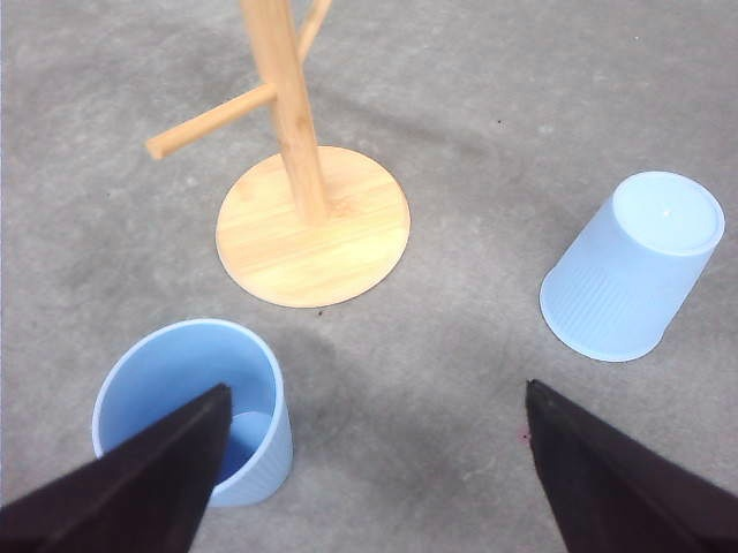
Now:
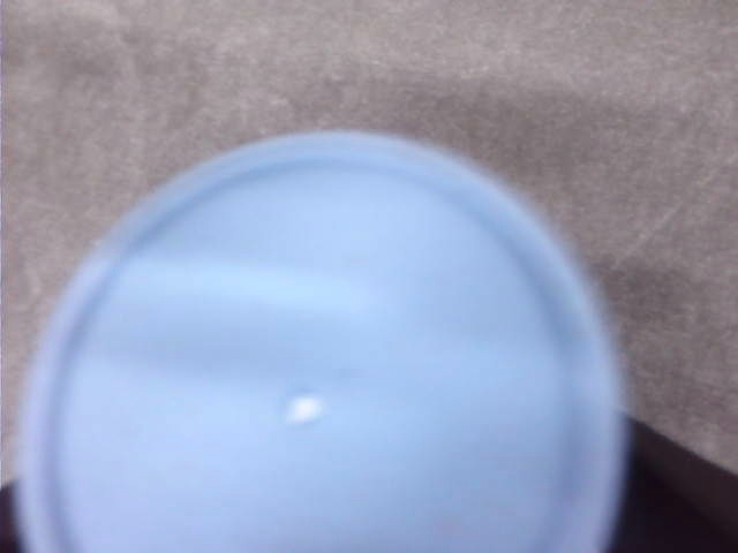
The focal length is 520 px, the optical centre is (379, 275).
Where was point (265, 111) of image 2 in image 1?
[555, 190]
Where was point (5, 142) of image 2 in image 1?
[438, 171]
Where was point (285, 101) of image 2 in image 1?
[564, 189]
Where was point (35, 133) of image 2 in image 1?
[452, 172]
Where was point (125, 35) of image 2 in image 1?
[496, 147]
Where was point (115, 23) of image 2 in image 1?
[492, 141]
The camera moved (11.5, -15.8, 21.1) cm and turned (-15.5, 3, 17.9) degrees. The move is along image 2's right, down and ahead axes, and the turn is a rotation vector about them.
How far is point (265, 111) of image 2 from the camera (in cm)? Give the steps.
Same point in image 1: (555, 190)
Lens distortion: small
Corrected for the turn = (555, 190) rotated by (15.5, -3, -17.9) degrees = (481, -13)
Parallax in x = 481 - 265 = 216 px
Pixels from centre = 481 - 379 = 102 px
Depth = (focal length · move right - pixels from centre · move ahead) / parallax = (520 · 11.5 - 102 · 21.1) / 216 = (5980 - 2152.2) / 216 = 3827.8 / 216 = 17.7 cm
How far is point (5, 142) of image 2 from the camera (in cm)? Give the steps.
Same point in image 1: (438, 171)
Lens distortion: small
Corrected for the turn = (438, 171) rotated by (15.5, -3, -17.9) degrees = (354, 4)
Parallax in x = 354 - 5 = 349 px
Pixels from centre = 354 - 379 = -25 px
Depth = (focal length · move right - pixels from centre · move ahead) / parallax = (520 · 11.5 - (-25) · 21.1) / 349 = (5980 - (-527.5)) / 349 = 6507.5 / 349 = 18.6 cm
